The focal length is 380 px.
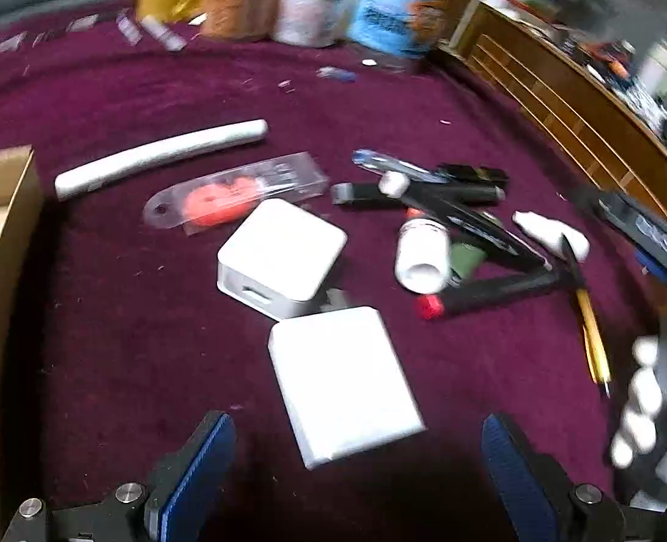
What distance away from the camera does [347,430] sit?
5.11 inches

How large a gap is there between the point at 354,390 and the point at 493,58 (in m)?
1.305

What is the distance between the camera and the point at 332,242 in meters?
0.178

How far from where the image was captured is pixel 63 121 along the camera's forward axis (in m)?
0.222

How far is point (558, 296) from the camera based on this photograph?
9.76 inches

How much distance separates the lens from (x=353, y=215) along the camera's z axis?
0.231 metres

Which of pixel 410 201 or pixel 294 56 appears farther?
pixel 294 56

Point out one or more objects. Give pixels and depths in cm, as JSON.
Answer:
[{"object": "table", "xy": [108, 284], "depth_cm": 16.0}]

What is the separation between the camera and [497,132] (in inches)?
15.05

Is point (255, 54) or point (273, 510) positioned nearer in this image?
point (273, 510)

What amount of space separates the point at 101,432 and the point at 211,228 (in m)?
0.118

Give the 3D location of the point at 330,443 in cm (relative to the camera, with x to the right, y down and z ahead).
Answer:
(-0.2, 6.2, 12.5)

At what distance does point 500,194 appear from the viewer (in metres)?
0.282

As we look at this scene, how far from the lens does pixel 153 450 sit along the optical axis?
0.123m

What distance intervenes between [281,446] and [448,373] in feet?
0.306

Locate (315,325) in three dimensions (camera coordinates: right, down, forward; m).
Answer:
(-0.008, 0.022, 0.153)

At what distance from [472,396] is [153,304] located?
16.6 cm

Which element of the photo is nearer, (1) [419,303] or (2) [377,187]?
(1) [419,303]
